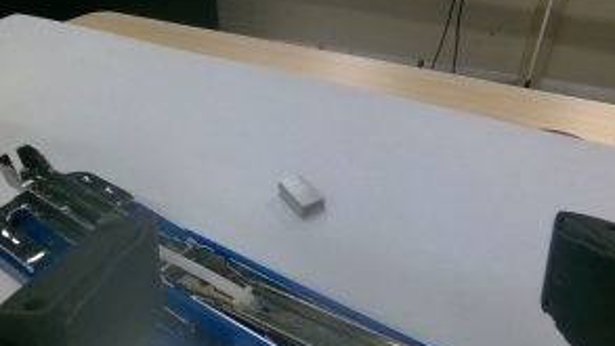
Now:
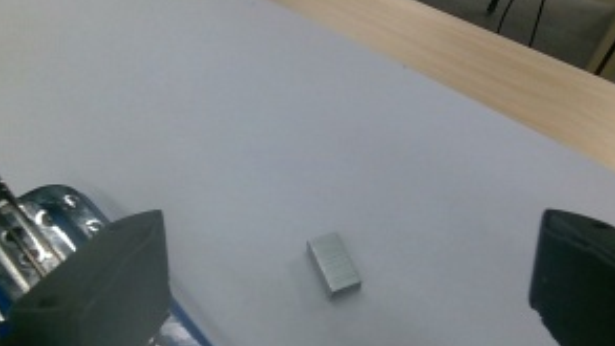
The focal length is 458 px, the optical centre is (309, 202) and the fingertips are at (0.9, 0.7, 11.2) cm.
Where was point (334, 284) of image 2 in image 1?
[303, 201]
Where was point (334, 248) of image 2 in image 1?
[300, 184]
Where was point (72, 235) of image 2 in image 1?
[96, 196]
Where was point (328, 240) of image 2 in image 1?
[295, 180]
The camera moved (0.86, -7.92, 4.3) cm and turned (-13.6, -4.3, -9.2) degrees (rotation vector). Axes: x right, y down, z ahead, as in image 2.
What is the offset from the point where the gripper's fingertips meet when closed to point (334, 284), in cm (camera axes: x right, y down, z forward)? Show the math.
In image 1: (303, 201)
Lens distortion: small
Without the rotation = (303, 201) rotated by (13.6, 4.3, 9.2) degrees = (347, 92)
Disparity in y = 92 - 284 = -192 px
Pixels from centre = 92 - 202 = -110 px
Depth = (focal length * move down - pixels from centre * move ahead) / disparity = (458 * (-7.92) - (-110) * 4.3) / (-192) = (-3627.36 - (-473)) / (-192) = -3154.36 / (-192) = 16.4 cm
Right of the camera = (x - centre x) * depth / focal length = (334 - 309) * 16.4 / 458 = 0.9 cm
Down from the camera = (y - centre y) * depth / focal length = (284 - 202) * 16.4 / 458 = 2.9 cm
From the fingertips = (right, down, depth) - fingertips = (0.9, 2.9, 16.4) - (0.9, 0.7, 11.2) = (0.0, 2.2, 5.2) cm
Between the fingers? no
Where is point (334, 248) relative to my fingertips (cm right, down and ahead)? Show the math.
In image 1: (300, 184)
Lens distortion: small
Without the rotation = (300, 184) rotated by (13.6, 4.3, 9.2) degrees = (347, 74)
Disparity in y = 74 - 248 = -174 px
Pixels from centre = 74 - 202 = -128 px
Depth = (focal length * move down - pixels from centre * move ahead) / disparity = (458 * (-7.92) - (-128) * 4.3) / (-174) = (-3627.36 - (-550.4)) / (-174) = -3076.96 / (-174) = 17.7 cm
Right of the camera = (x - centre x) * depth / focal length = (334 - 309) * 17.7 / 458 = 1.0 cm
Down from the camera = (y - centre y) * depth / focal length = (248 - 202) * 17.7 / 458 = 1.8 cm
From the fingertips = (right, down, depth) - fingertips = (1.0, 1.8, 17.7) - (0.9, 0.7, 11.2) = (0.1, 1.1, 6.5) cm
Between the fingers? no
